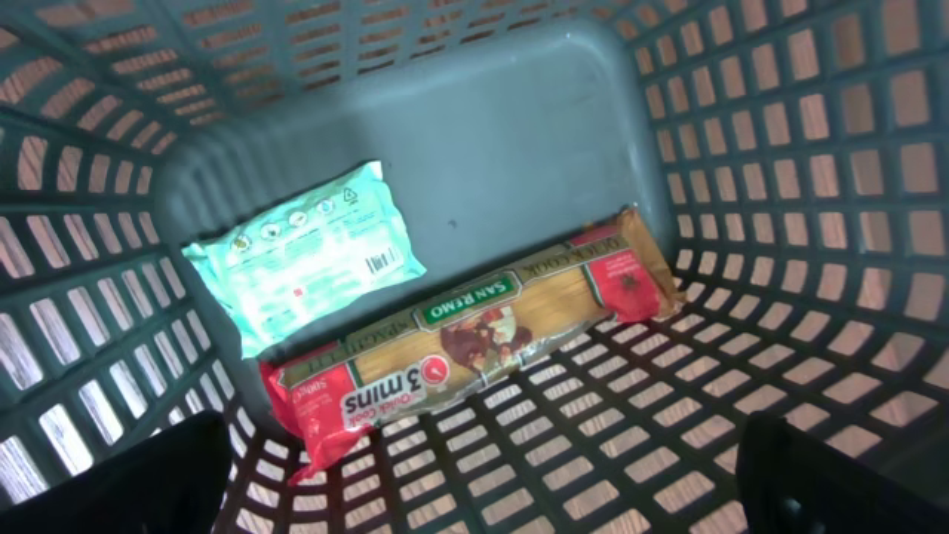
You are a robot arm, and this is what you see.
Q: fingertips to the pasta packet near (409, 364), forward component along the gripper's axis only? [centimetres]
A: Approximately 18.5 centimetres.
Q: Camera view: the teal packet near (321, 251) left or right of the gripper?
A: Going by the photo, left.
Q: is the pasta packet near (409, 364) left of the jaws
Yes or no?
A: Yes
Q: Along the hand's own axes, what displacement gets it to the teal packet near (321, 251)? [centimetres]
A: In the end effector's frame, the offset from the fingertips to the teal packet near (321, 251) is 10.1 centimetres to the left, 5.6 centimetres down and 21.6 centimetres forward.
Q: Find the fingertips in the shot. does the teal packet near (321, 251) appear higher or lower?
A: The teal packet near (321, 251) is higher in the shot.
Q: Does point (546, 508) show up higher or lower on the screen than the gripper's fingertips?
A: Point (546, 508) is lower in the photo.
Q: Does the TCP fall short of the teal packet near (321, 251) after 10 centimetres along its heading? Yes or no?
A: Yes
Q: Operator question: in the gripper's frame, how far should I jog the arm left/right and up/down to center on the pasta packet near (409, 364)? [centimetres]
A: Move the gripper 4.3 centimetres to the left and 12.3 centimetres down.
